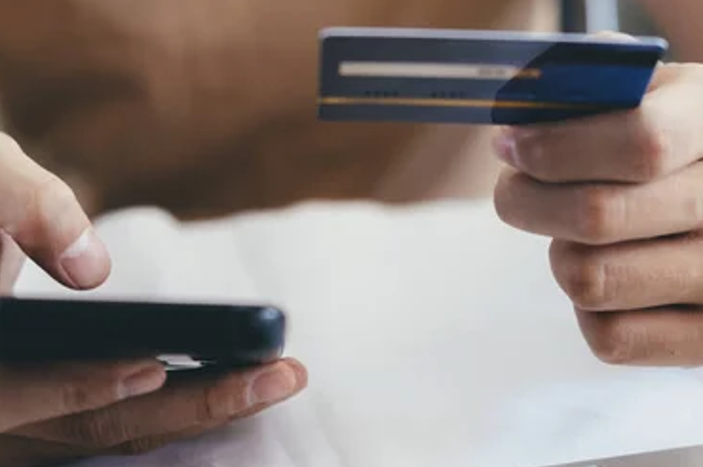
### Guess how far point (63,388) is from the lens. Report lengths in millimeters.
414 millimeters

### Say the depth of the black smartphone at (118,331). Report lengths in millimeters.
381 millimeters

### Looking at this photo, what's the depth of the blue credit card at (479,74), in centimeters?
39 centimeters

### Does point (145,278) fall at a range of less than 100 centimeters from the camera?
Yep

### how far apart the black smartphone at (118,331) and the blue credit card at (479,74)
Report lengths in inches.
4 inches

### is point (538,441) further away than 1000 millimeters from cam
Nope

